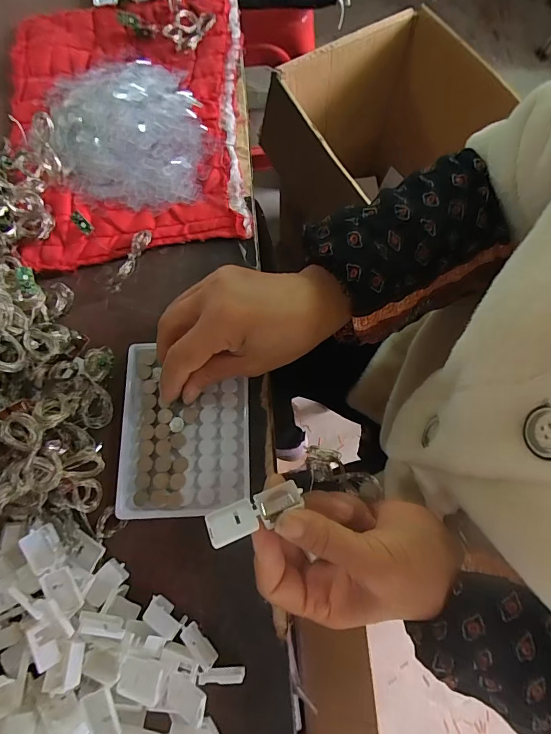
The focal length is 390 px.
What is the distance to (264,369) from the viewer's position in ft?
0.886

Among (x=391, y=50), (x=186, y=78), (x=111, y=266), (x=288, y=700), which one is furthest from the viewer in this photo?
(x=391, y=50)

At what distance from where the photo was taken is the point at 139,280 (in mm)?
339

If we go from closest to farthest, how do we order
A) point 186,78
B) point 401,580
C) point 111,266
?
1. point 401,580
2. point 111,266
3. point 186,78

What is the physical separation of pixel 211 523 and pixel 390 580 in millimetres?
102

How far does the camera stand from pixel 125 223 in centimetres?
34.4

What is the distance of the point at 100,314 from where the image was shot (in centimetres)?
32.7

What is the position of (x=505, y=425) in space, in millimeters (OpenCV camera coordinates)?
(116, 30, 196)

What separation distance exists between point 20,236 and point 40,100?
0.543 feet

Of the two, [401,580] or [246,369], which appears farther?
[246,369]

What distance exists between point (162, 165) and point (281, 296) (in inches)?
7.88

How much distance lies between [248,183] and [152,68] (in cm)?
16.1

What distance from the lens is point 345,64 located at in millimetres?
736

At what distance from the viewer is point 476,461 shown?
21.5 cm

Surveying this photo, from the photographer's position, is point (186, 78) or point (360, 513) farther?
point (186, 78)

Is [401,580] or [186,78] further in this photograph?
[186,78]

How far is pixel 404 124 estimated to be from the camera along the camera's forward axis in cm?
91.0

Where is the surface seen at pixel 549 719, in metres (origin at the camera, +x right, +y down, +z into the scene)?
(0.147, 0.190, 0.209)

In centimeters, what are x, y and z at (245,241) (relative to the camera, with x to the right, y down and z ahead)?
(-2.6, -11.0, 34.2)

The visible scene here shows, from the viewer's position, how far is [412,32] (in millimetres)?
706

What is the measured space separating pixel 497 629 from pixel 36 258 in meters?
0.417

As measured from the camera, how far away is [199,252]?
34.2 cm

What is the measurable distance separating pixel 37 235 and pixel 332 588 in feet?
1.152
